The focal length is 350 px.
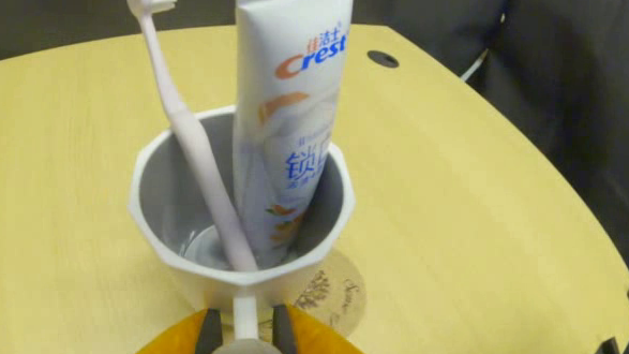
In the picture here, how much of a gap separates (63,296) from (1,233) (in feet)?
0.281

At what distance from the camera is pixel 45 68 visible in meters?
0.331

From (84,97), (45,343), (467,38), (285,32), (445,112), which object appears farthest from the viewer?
(467,38)

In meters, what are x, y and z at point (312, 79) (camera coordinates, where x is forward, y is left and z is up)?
(0.084, 0.000, 0.028)

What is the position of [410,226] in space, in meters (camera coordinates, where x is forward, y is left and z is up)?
(0.316, -0.093, -0.053)

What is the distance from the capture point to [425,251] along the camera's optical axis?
0.986 ft

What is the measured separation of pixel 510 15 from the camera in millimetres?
528

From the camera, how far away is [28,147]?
9.69 inches

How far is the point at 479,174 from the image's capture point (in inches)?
15.99

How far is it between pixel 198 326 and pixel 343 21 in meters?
0.127

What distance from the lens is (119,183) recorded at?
259mm

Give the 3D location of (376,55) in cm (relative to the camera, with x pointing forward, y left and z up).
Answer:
(56.2, -11.7, 23.8)

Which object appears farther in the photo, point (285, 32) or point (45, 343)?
point (45, 343)

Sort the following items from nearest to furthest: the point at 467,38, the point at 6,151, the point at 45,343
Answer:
the point at 45,343
the point at 6,151
the point at 467,38

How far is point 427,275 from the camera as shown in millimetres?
282

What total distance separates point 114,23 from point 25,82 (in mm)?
178

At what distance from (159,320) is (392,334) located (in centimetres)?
17.2

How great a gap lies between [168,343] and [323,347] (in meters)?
0.053

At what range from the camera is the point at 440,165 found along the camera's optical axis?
0.393 metres

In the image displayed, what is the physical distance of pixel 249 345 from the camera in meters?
0.093

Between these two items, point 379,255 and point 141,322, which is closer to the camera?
point 141,322

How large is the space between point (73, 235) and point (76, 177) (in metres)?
0.066

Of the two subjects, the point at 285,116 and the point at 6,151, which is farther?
the point at 6,151
